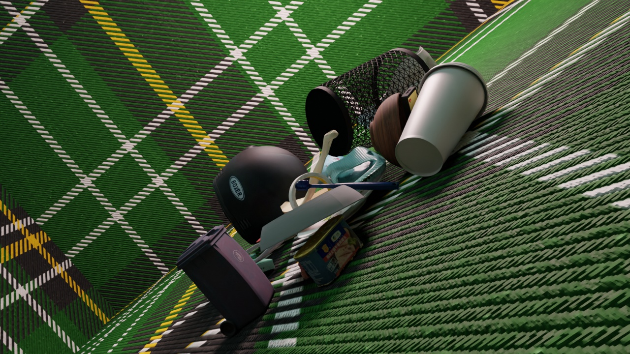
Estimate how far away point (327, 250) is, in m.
0.651
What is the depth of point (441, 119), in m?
0.743
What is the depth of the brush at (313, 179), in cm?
95.0
